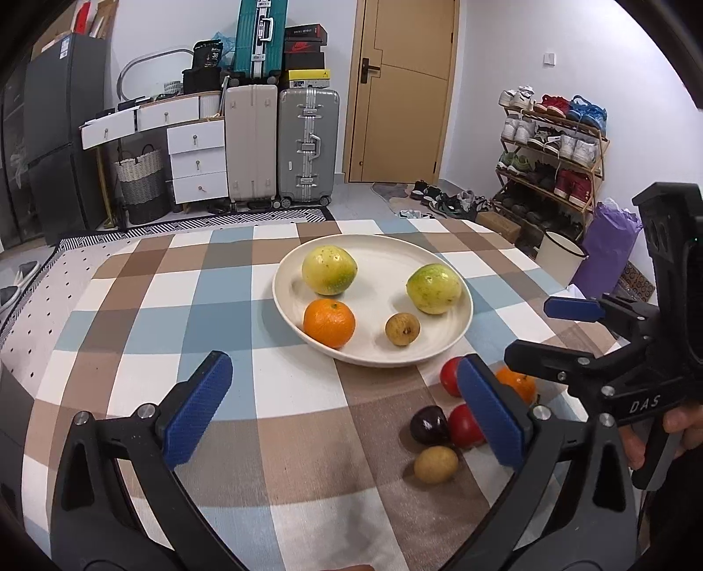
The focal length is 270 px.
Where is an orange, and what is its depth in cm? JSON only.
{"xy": [328, 322], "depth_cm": 20.1}
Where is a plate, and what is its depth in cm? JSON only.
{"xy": [386, 262], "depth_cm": 32.9}
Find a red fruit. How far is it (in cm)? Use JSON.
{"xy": [465, 431], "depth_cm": 14.1}
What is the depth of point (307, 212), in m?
1.55
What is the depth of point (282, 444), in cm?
14.9
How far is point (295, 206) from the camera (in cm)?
161.8
